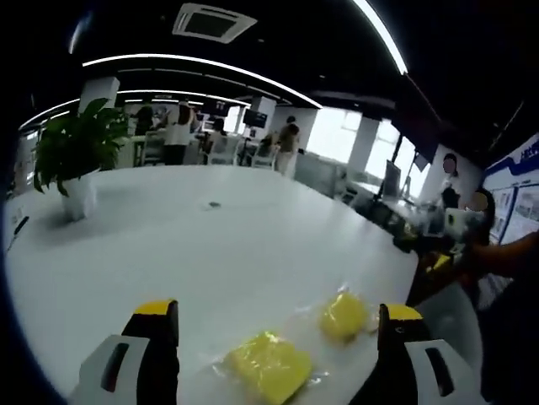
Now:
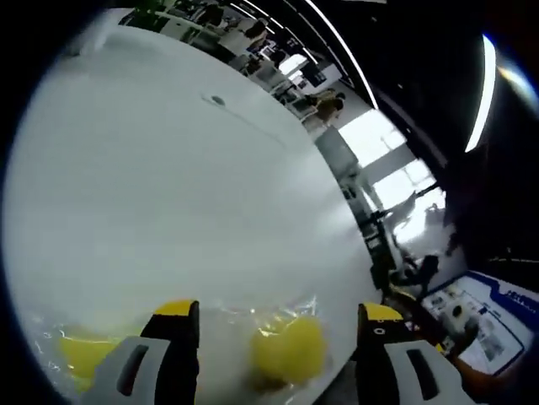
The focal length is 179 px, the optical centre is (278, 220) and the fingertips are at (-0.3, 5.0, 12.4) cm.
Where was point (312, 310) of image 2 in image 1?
[349, 289]
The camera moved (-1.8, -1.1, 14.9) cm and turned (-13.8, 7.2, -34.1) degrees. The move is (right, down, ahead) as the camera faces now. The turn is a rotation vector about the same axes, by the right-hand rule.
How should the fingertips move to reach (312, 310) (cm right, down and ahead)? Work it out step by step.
Match in image 1: (349, 289)
Lens distortion: too large to triangulate
Estimated depth ≈ 24.3 cm
Right of the camera ≈ 5.2 cm
Down from the camera ≈ 13.6 cm
From the fingertips = (right, down, depth) - fingertips = (5.2, 13.6, 24.3) - (-0.3, 5.0, 12.4) = (5.5, 8.6, 11.9) cm
Between the fingers? no
